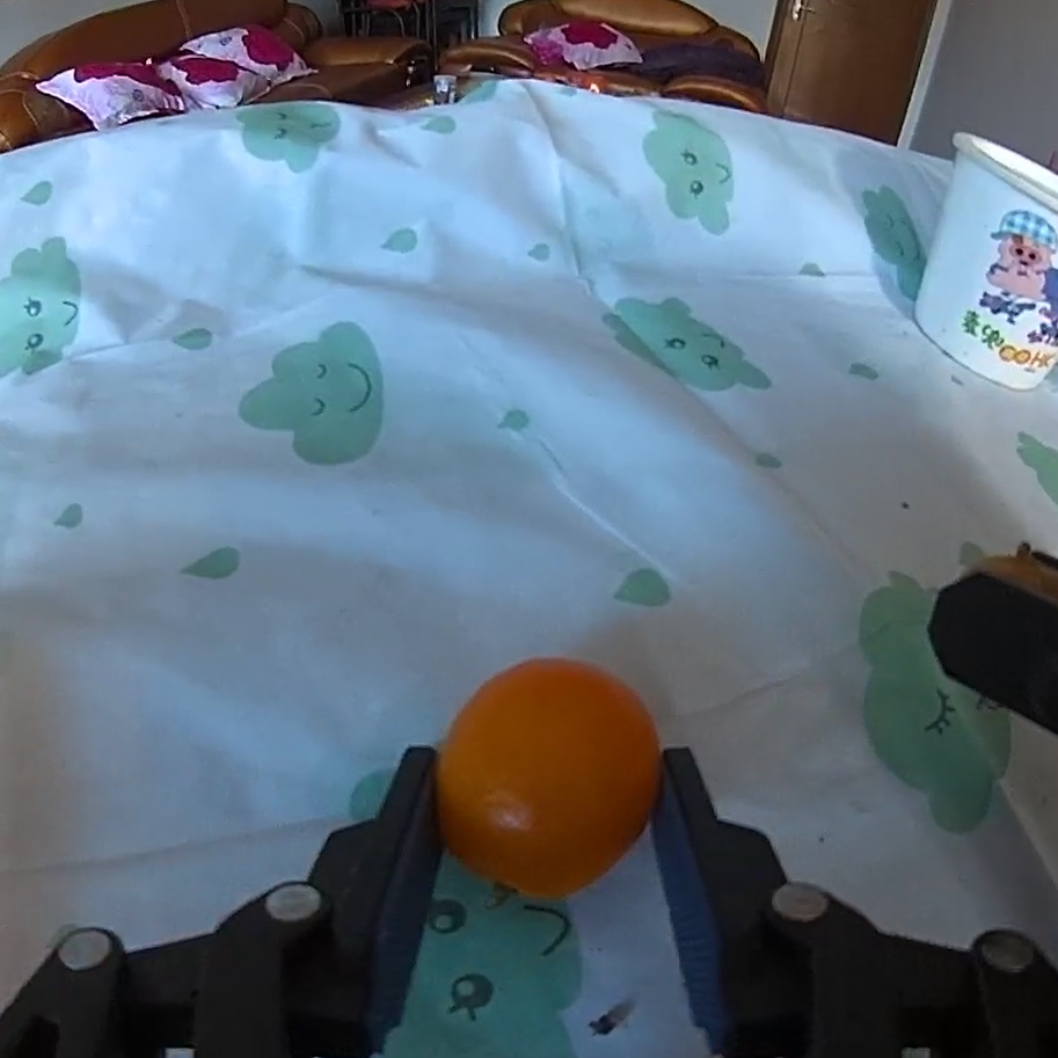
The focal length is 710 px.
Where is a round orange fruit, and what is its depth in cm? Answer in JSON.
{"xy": [548, 792], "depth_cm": 9.9}
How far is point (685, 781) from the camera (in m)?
0.106
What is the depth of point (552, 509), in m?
0.177
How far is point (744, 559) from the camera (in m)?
0.168
